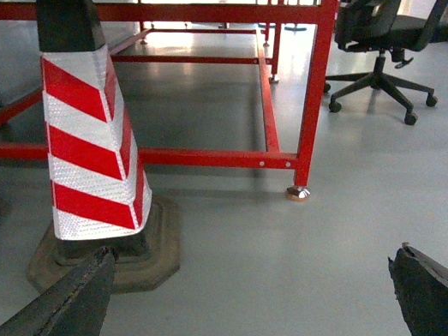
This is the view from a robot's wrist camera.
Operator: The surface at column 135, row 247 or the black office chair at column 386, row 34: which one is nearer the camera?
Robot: The surface at column 135, row 247
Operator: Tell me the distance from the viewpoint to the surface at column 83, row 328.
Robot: 83 mm
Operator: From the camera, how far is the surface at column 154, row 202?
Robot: 1026 mm
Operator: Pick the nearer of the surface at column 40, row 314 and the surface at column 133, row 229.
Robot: The surface at column 40, row 314
